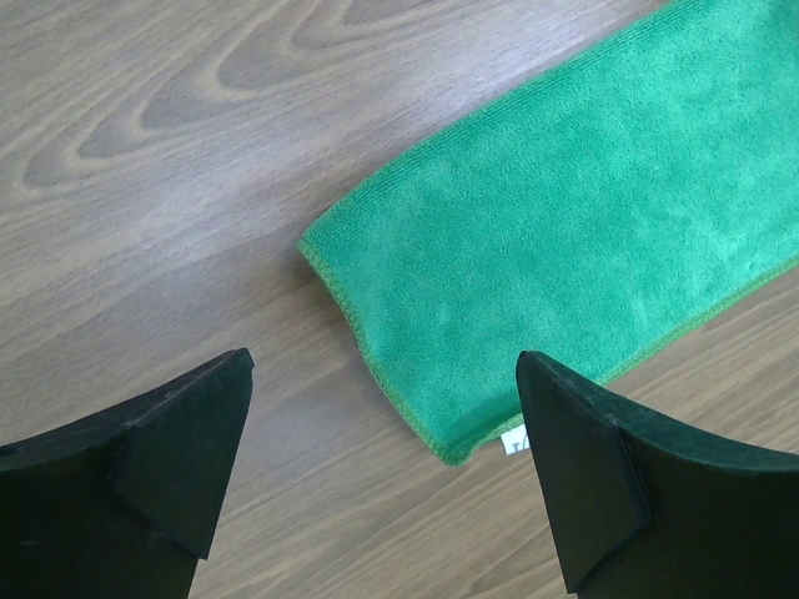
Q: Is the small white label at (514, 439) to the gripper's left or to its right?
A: From what I can see, right.
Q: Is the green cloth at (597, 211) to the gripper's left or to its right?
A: From what I can see, right.
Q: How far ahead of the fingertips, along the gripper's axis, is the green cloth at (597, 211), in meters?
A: 0.100 m along the approach axis.
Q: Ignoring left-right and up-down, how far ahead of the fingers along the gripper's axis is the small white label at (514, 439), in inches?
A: 0.7 in along the approach axis.
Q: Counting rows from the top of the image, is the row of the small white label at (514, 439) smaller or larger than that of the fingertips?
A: The row number is larger for the small white label at (514, 439).
